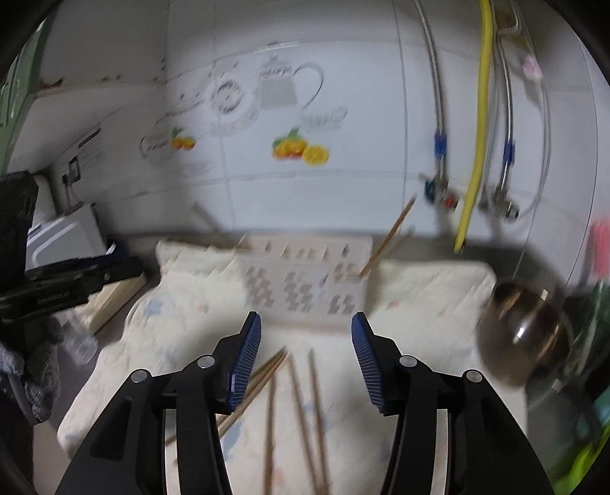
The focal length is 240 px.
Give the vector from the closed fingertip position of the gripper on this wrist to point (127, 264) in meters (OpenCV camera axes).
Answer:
(-0.151, -0.032, 0.029)

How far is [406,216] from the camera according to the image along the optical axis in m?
0.397

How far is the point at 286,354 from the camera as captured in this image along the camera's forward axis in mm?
335

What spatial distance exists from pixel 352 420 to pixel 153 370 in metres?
0.317

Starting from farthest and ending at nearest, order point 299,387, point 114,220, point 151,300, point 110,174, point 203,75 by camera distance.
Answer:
point 114,220
point 110,174
point 151,300
point 203,75
point 299,387

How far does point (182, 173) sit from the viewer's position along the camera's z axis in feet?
1.412

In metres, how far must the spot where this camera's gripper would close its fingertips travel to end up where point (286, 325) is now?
0.260

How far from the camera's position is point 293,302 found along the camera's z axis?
0.347 meters

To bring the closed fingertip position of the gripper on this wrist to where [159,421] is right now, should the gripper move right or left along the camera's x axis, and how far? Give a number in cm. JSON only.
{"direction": "left", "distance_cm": 4.6}

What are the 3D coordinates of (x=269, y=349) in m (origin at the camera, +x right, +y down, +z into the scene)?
(-0.055, 0.142, 0.346)

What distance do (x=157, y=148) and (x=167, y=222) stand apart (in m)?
0.186

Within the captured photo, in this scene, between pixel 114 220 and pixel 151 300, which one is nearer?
pixel 151 300

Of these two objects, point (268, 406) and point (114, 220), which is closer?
point (268, 406)

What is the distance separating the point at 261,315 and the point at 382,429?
26.2 centimetres

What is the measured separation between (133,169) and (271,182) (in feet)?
1.236

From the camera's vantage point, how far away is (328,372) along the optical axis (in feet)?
0.991

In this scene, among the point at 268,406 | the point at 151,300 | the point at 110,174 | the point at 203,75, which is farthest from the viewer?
the point at 110,174

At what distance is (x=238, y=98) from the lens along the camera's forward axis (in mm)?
335

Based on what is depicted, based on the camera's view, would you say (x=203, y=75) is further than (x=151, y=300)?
No

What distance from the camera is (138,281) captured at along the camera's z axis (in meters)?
0.506

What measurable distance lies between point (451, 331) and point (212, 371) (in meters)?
0.398

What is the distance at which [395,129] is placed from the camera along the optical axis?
32.2cm

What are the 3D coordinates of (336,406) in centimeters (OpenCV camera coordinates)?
(4.1, 18.8, 25.5)

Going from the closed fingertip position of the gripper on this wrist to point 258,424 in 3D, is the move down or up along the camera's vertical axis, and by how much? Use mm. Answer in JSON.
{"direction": "down", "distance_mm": 171}

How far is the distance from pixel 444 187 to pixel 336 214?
0.201 meters

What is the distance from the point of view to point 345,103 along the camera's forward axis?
317 millimetres

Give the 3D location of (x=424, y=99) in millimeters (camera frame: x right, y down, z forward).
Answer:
(197, -262, 282)
